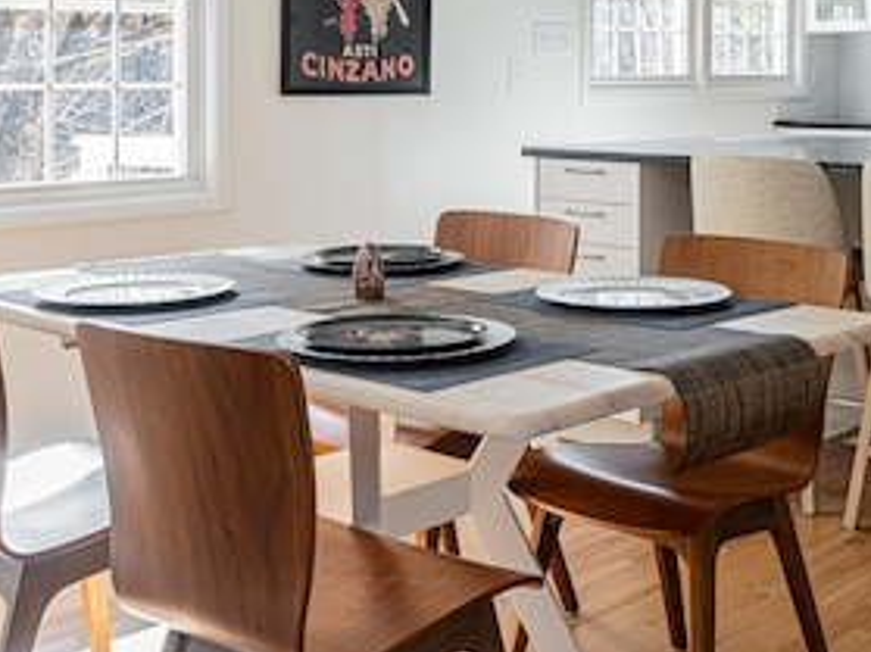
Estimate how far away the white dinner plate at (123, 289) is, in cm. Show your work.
Edge pixels: (34, 297), (236, 287)
Physical size ≈ 34.8 cm
Apparent size = √((236 - 34)² + (297 - 287)²) = 202 px
Focal length ≈ 1410 px
Distance = focal length · physical size / apparent size = 1410 · 34.8 / 202 = 242.9 cm
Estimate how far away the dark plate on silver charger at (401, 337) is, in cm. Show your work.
Edge pixels: (283, 339), (517, 337)
Physical size ≈ 33.0 cm
Apparent size = √((517 - 283)² + (339 - 337)²) = 234 px
Distance = focal length · physical size / apparent size = 1410 · 33.0 / 234 = 198.8 cm
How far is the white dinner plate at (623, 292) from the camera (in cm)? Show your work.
Edge pixels: (535, 294), (733, 295)
Physical size ≈ 33.6 cm
Apparent size = √((733 - 535)² + (295 - 294)²) = 198 px
Distance = focal length · physical size / apparent size = 1410 · 33.6 / 198 = 239.3 cm
